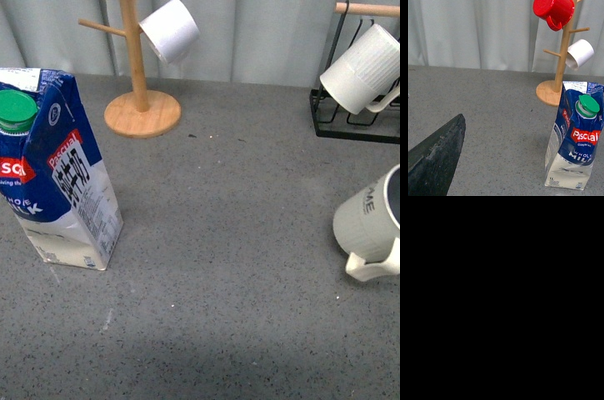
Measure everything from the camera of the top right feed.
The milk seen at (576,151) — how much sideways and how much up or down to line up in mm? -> 62 millimeters right; 136 millimeters down
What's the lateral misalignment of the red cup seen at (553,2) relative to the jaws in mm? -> 51 millimeters right
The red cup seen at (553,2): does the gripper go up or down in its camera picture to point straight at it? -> up
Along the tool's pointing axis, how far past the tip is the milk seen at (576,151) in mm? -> approx. 97 millimeters
